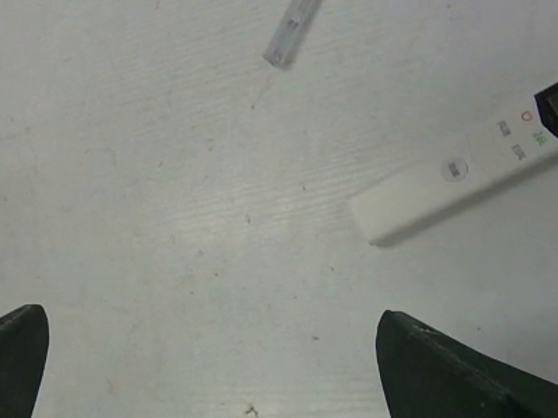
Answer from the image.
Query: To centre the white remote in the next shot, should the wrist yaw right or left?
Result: right
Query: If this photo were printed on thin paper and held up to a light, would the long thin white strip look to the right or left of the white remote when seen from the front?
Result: left
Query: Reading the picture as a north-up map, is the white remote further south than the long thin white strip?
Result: yes
